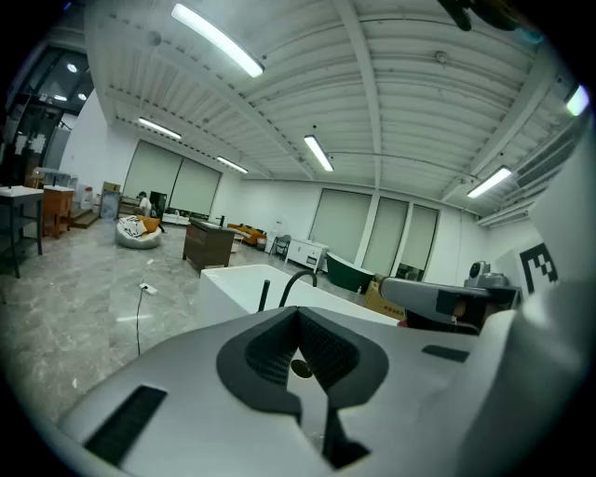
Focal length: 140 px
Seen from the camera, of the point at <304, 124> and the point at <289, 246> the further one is the point at <289, 246>.
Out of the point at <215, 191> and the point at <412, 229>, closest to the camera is the point at <412, 229>.
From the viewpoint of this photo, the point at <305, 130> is 235 centimeters away.
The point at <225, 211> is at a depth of 596 centimeters.
